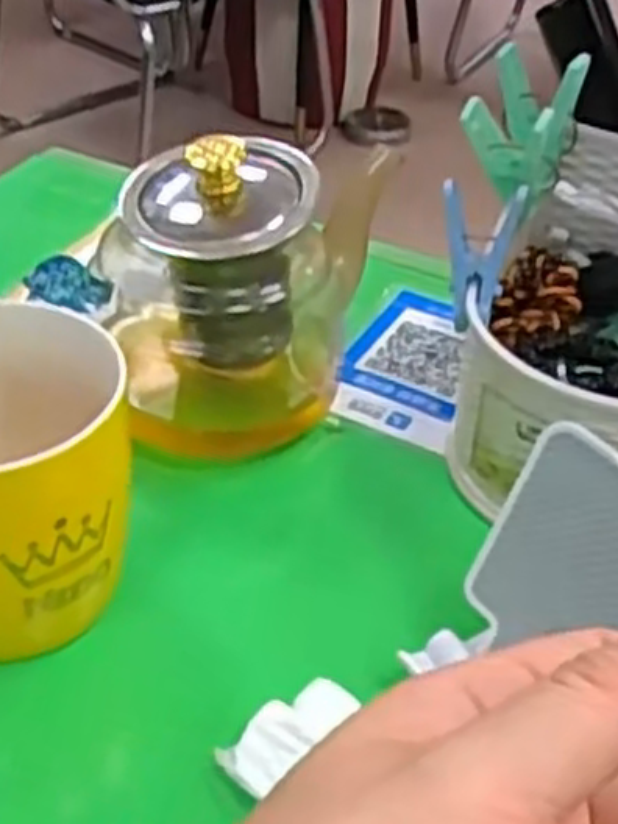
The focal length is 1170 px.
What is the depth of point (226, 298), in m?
0.424
